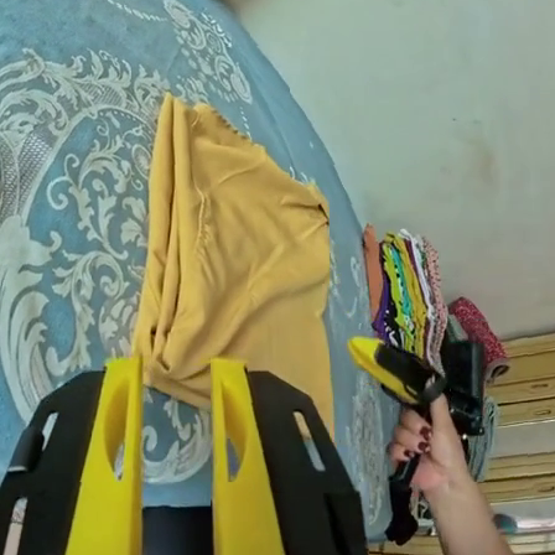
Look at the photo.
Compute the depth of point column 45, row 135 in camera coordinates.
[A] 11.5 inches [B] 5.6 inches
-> A
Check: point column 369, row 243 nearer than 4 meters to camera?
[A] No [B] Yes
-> B
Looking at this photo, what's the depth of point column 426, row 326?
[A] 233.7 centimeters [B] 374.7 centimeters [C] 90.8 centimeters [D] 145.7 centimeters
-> D
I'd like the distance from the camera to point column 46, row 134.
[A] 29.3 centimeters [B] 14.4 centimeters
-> A
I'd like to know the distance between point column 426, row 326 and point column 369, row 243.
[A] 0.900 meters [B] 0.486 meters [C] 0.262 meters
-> B
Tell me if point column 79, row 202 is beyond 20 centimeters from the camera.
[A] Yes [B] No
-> A
